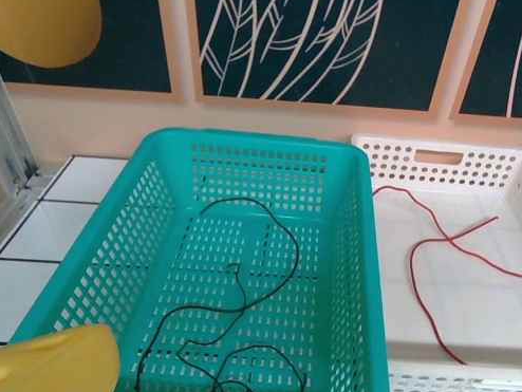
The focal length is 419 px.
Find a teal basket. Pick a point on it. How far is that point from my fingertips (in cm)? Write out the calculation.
Where the fingertips would meet: pixel (323, 347), depth ≈ 9.4 cm
Teal basket: pixel (367, 255), depth ≈ 37.2 cm
Forward = object depth - fingertip depth = 37.2 - 9.4 = 27.8 cm
Right of the fingertips ≈ 4.3 cm
Down from the fingertips ≈ 2.0 cm
Total distance = sqrt(forward^2 + right^2 + down^2) = sqrt(27.8^2 + 4.3^2 + 2.0^2) = 28.2 cm
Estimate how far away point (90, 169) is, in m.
0.594
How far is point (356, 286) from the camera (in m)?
0.371
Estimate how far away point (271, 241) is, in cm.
51.4
